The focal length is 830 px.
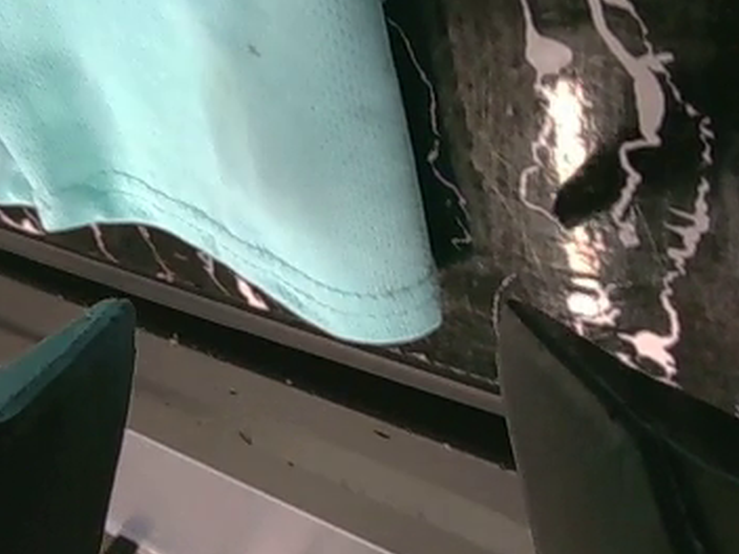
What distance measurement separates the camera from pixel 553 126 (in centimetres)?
13.0

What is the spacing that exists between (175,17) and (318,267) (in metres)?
0.054

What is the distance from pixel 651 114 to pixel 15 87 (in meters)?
0.130

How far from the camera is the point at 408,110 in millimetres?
143

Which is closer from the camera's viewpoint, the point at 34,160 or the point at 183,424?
the point at 34,160

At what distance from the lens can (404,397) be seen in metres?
0.248

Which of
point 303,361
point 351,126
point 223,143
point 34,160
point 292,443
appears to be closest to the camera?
point 351,126

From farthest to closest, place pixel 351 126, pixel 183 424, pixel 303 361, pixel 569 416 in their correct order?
pixel 183 424 → pixel 303 361 → pixel 351 126 → pixel 569 416

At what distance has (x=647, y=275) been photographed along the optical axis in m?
0.148

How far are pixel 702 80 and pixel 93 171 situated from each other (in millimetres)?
138

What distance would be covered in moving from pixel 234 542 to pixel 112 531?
0.356m

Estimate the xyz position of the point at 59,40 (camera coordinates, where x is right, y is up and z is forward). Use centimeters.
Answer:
(-6.5, 4.9, 16.5)

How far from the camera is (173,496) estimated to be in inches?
20.58

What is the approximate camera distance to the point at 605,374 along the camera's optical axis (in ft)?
0.353

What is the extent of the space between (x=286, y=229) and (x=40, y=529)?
0.076 metres

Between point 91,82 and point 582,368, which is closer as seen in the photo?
point 582,368

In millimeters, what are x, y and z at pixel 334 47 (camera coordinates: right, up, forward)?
(-6, 36, 127)

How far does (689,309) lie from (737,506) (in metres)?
0.089

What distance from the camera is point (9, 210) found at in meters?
0.281

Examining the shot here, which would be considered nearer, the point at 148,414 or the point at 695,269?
the point at 695,269

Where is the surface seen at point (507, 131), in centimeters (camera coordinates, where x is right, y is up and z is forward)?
(2.3, 2.4, 13.6)

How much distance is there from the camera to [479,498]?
26.4 centimetres

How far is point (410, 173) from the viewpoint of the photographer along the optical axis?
0.143m
